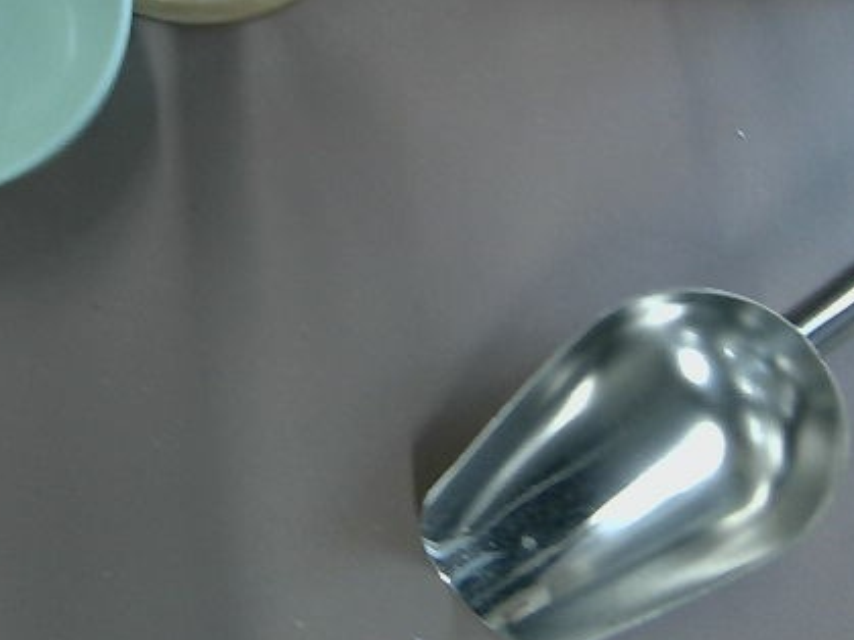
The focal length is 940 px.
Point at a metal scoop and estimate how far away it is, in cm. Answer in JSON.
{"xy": [673, 447], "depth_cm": 32.4}
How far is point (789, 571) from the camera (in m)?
0.347
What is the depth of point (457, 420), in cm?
35.0
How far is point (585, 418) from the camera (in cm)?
32.4
